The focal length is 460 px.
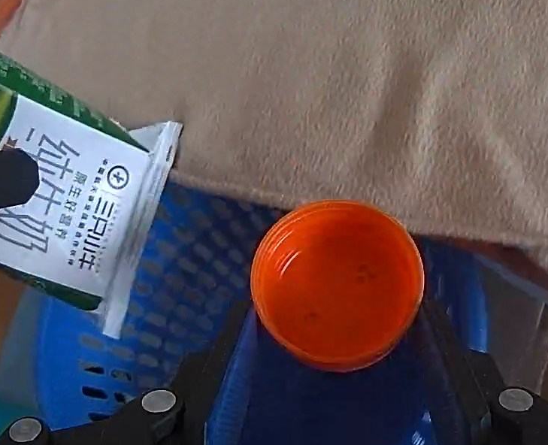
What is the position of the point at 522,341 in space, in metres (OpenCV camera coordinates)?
(0.231, 0.118, 0.384)

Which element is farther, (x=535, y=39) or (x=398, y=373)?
(x=398, y=373)

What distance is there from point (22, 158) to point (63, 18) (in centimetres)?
20.3

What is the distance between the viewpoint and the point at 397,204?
15.6 centimetres

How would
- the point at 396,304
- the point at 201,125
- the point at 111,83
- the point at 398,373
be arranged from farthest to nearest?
the point at 398,373
the point at 111,83
the point at 201,125
the point at 396,304

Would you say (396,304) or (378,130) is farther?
(378,130)

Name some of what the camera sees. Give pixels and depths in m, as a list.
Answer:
- carton [46, 177]: 0.149 m
- orange bottle cap [340, 283]: 0.135 m

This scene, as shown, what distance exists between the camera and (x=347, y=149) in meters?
0.170

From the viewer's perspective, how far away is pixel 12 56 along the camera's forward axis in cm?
29.2

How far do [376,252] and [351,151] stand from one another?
2.04 inches

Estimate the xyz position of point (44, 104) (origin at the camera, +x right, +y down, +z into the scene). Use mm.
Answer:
(-81, -39, 144)

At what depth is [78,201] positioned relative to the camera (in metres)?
0.158

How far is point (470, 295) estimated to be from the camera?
0.186 m

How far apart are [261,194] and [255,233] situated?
0.646ft

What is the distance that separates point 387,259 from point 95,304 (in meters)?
0.112

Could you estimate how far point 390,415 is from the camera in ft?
1.152

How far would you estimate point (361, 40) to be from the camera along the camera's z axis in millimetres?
187

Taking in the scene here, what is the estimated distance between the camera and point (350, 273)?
13.5 centimetres
